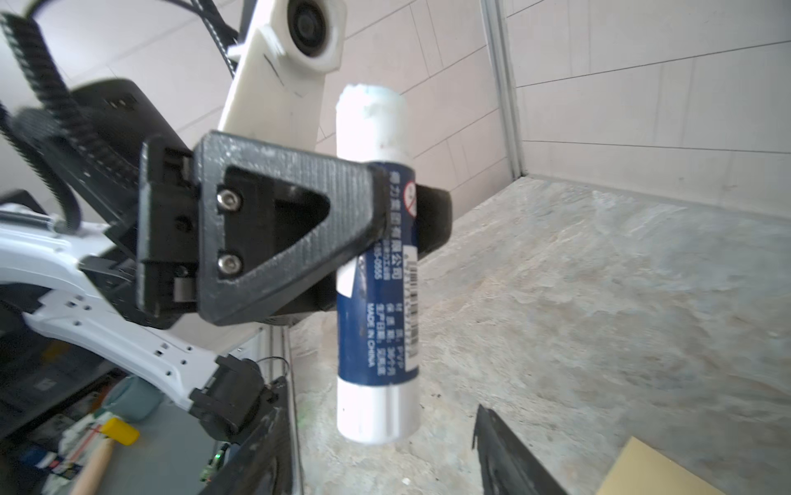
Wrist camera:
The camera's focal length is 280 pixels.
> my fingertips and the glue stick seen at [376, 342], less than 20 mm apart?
No
